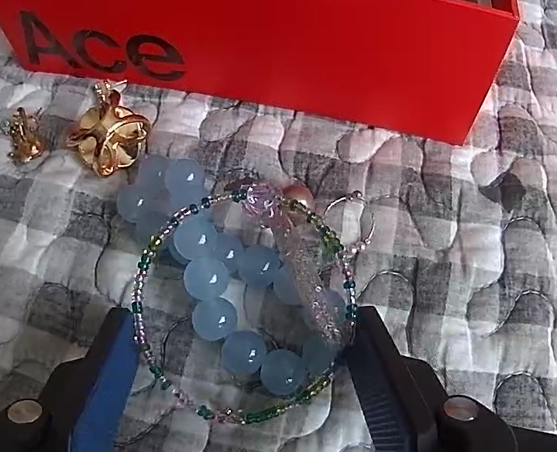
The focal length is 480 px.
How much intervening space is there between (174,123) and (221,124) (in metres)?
0.017

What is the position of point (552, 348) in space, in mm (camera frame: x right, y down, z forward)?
(82, 37, 121)

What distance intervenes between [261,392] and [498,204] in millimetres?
93

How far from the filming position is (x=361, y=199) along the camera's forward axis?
0.145 m

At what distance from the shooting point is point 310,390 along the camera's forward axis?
0.116 metres

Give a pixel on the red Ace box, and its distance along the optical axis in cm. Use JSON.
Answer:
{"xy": [261, 46], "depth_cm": 13.7}

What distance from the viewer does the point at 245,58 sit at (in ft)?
0.471

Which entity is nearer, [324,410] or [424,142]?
[324,410]

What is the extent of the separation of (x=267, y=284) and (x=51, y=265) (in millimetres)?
67

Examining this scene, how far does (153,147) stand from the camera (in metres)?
0.155

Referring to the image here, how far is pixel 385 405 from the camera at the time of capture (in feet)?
0.293

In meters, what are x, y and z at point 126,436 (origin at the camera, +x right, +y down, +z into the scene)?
(-0.039, 0.057, 0.114)

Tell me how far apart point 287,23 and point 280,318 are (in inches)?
3.24

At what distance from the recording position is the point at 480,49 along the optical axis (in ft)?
0.374

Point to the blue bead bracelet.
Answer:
[233,294]

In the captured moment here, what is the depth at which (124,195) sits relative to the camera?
142 millimetres

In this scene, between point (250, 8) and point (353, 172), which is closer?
point (250, 8)

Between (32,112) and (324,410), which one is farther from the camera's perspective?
(32,112)

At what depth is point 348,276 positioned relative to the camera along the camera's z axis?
0.121 meters
